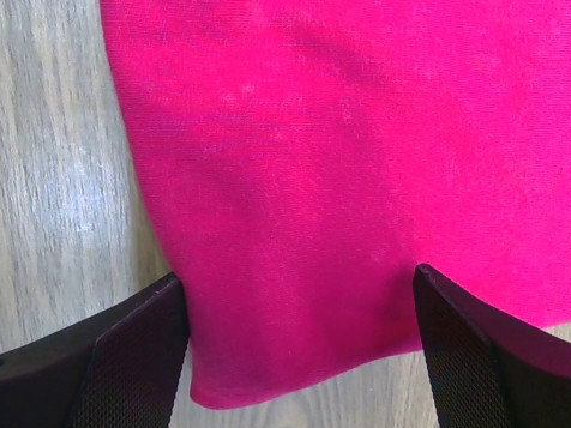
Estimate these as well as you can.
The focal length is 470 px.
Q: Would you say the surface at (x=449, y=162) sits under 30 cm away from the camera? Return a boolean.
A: True
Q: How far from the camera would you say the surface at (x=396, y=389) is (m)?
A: 0.177
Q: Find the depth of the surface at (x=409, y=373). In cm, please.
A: 17.7
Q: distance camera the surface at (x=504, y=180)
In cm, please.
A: 15.0
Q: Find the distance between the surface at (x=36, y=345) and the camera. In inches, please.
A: 3.6
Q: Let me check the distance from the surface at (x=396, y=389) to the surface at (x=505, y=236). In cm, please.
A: 7.1
